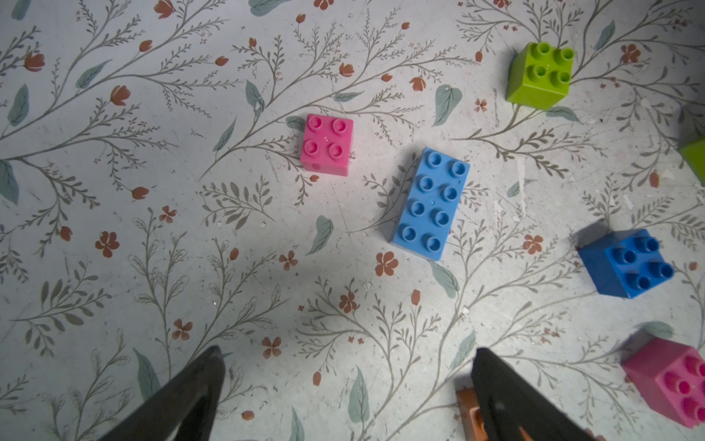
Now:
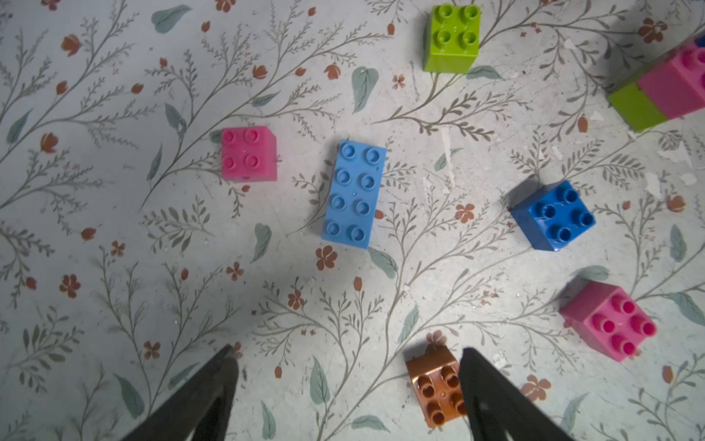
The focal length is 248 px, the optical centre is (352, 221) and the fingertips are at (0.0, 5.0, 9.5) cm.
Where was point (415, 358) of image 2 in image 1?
[466, 388]
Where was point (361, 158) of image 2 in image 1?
[444, 168]
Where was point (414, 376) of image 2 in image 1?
[465, 409]
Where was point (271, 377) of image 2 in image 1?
[308, 383]
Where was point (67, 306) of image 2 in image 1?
[99, 265]
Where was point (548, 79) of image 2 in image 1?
[624, 131]
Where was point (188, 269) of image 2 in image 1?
[238, 249]
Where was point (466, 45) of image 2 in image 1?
[559, 83]
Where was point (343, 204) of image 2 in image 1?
[422, 211]
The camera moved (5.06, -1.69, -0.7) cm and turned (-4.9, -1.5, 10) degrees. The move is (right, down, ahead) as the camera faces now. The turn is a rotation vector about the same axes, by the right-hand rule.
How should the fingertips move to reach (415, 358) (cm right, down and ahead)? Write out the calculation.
Match in image 1: (466, 388)
Lens distortion: small
Without the rotation = (466, 388) rotated by (4.9, 1.5, -10) degrees = (493, 339)
Shift in x = 493 − 415 = 78 px
Pixels from centre = 493 − 352 = 141 px
Depth = (focal length × move right − pixels from centre × move ahead) / shift = (248 × 5.06 − 141 × (-0.7)) / 78 = (1254.88 − (-98.7)) / 78 = 1353.58 / 78 = 17.4 cm
Right of the camera ≈ 4.4 cm
Down from the camera ≈ 9.1 cm
Offset = (right, down, depth) − fingertips = (4.4, 9.1, 17.4) − (0.0, 5.0, 9.5) = (4.4, 4.1, 7.9) cm
Is that point where the fingertips would close? no
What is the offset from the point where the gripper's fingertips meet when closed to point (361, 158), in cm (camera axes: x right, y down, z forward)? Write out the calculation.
Match in image 1: (444, 168)
Lens distortion: small
Without the rotation = (444, 168) rotated by (4.9, 1.5, -10) degrees = (441, 128)
Shift in x = 441 − 361 = 80 px
Pixels from centre = 441 − 352 = 89 px
Depth = (focal length × move right − pixels from centre × move ahead) / shift = (248 × 5.06 − 89 × (-0.7)) / 80 = (1254.88 − (-62.3)) / 80 = 1317.18 / 80 = 16.5 cm
Right of the camera ≈ 0.6 cm
Down from the camera ≈ -3.9 cm
Offset = (right, down, depth) − fingertips = (0.6, -3.9, 16.5) − (0.0, 5.0, 9.5) = (0.6, -8.9, 7.0) cm
Is that point where the fingertips would close? no
